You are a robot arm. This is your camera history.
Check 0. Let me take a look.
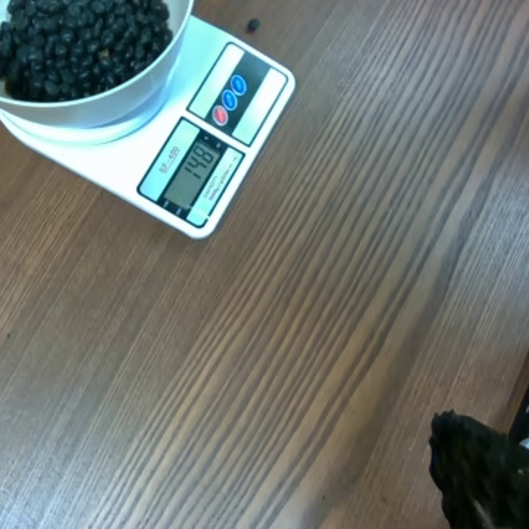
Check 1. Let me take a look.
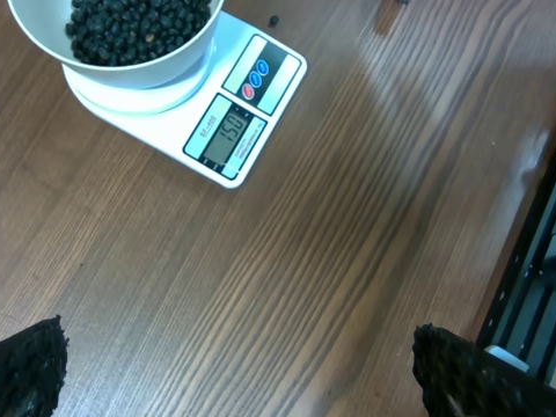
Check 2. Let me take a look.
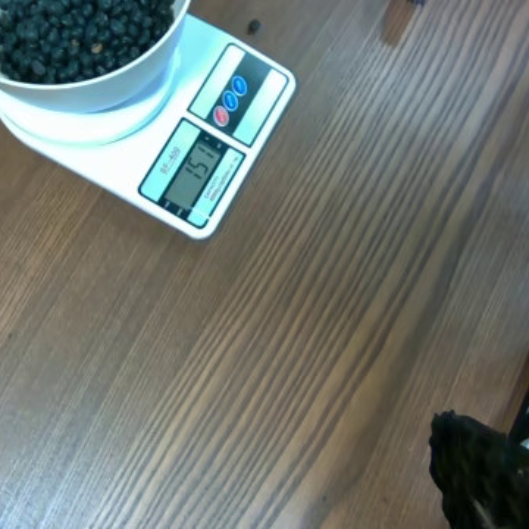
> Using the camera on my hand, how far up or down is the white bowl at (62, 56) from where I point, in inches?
2 inches up in the wrist view.
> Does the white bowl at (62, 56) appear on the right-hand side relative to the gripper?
no
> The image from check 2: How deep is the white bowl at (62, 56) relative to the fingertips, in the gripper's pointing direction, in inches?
Roughly 11 inches.
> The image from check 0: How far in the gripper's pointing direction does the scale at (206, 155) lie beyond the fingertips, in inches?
Estimated 11 inches.
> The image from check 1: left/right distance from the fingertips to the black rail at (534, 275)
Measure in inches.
It's 10 inches right.
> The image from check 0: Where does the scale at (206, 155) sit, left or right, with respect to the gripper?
I'd say left.
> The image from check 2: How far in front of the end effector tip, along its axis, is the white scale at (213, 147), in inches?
11 inches from the fingertips.
